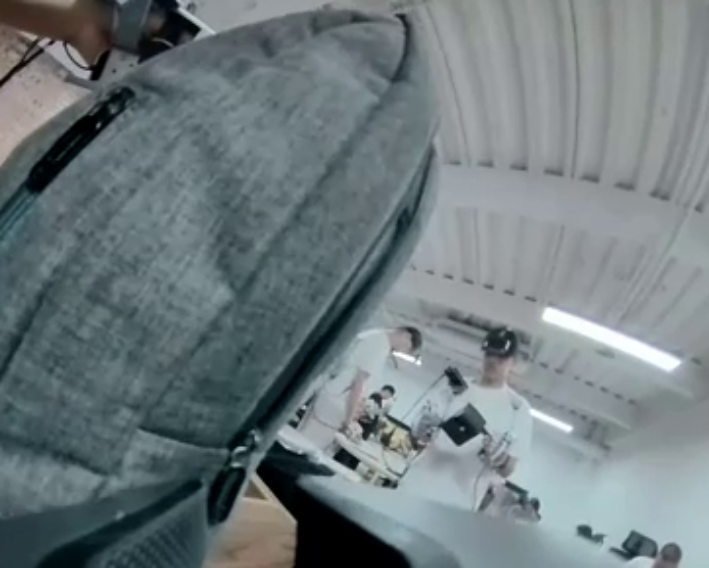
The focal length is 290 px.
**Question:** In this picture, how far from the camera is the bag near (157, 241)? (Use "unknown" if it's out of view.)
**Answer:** The bag near (157, 241) is at a depth of 0.082 m.

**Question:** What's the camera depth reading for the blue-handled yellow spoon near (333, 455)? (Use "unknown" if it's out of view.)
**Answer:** unknown

